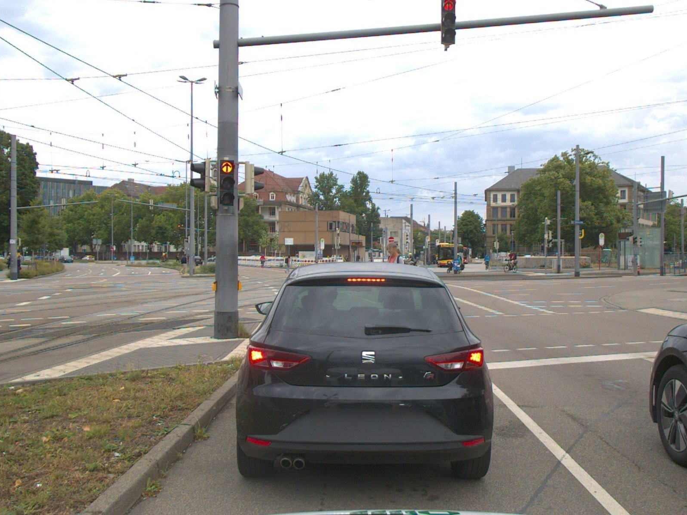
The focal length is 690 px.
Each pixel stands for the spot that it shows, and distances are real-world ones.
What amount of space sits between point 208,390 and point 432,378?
365 centimetres

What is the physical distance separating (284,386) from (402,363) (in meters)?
0.72

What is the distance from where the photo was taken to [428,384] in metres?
4.24

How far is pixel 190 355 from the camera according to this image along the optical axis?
10751mm

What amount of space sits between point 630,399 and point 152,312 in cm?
1524

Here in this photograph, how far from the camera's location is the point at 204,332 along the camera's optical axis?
14308mm

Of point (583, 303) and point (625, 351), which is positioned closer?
point (625, 351)

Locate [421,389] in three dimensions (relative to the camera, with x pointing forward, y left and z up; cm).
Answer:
(421, -48, -76)

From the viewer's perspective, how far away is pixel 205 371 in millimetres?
8741

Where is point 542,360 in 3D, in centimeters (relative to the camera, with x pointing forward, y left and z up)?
(1058, -307, -151)

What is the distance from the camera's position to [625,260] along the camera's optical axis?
72235 mm

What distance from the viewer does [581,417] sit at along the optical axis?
669cm

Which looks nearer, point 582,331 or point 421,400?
point 421,400

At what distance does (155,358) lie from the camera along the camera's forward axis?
34.2ft

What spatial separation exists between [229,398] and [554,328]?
10.8 metres

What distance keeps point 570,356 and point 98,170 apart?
2741 centimetres

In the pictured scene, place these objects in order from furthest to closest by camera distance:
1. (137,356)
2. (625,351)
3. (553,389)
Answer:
1. (625,351)
2. (137,356)
3. (553,389)

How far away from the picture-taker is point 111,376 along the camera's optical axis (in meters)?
8.33

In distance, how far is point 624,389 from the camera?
819 centimetres

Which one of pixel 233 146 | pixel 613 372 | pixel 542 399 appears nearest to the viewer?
pixel 542 399

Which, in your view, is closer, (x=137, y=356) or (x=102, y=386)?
(x=102, y=386)

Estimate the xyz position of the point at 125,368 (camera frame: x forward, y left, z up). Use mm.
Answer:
(9244, 2869, -1385)

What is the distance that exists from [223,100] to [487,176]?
25.2 m
